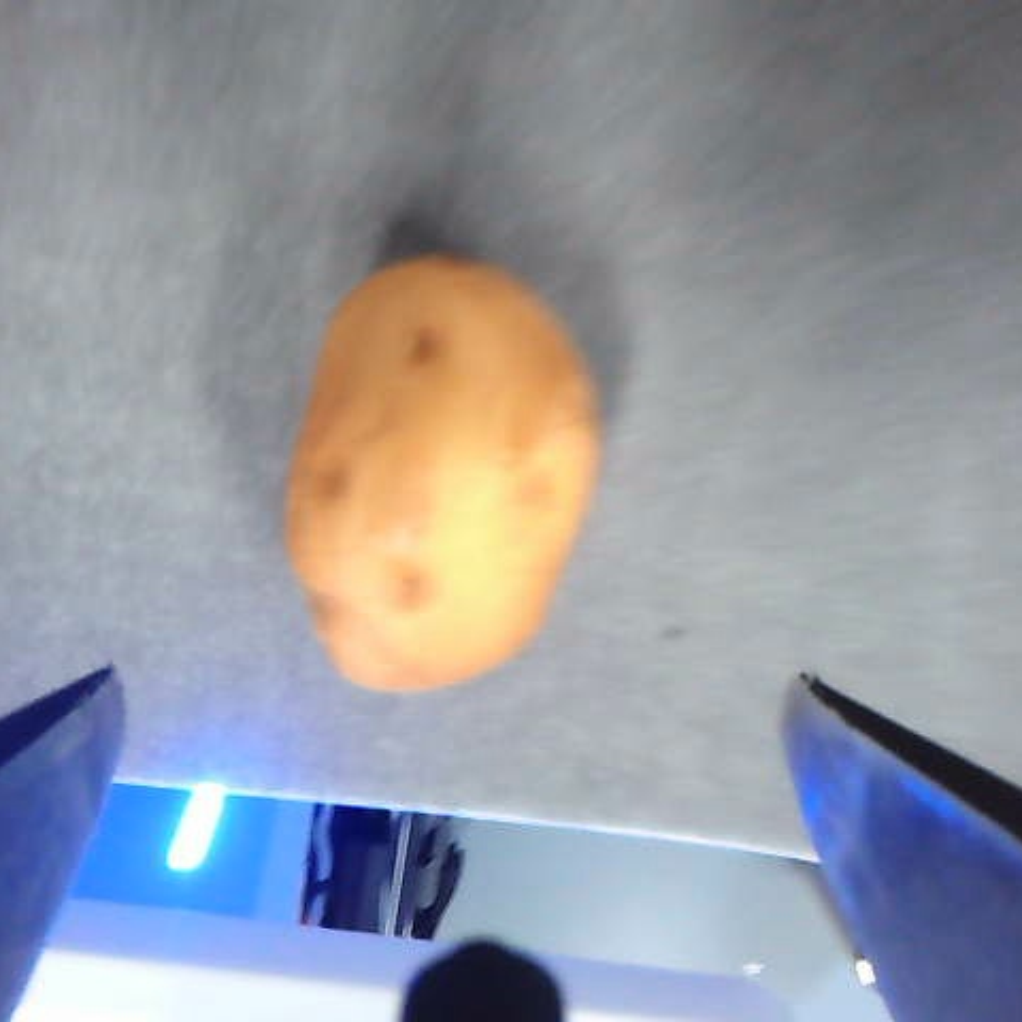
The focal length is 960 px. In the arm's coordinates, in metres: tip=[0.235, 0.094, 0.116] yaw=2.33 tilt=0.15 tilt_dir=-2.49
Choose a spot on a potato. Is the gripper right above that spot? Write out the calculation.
Potato: at (441, 480)
Where the gripper would land: (464, 566)
Offset right in the image ≈ -0.004 m
Offset up in the image ≈ 0.018 m
Image right, in the arm's axes = (cos(yaw), sin(yaw)) = (cos(2.33), sin(2.33)) = (-0.688, 0.725)
Image up, in the arm's axes = (-sin(yaw), cos(yaw)) = (-0.725, -0.688)
Move = offset right × image right + offset up × image up = -0.004 × (-0.688, 0.725) + 0.018 × (-0.725, -0.688) = (-0.010, -0.015) m
Target = tip + move = (0.235, 0.094) + (-0.010, -0.015) = (0.225, 0.079) m
Distance to move = √((-0.010)² + (-0.015)²) = 0.018 m
Lined up (within 0.02 m)? 0.018 < 0.02, so yes
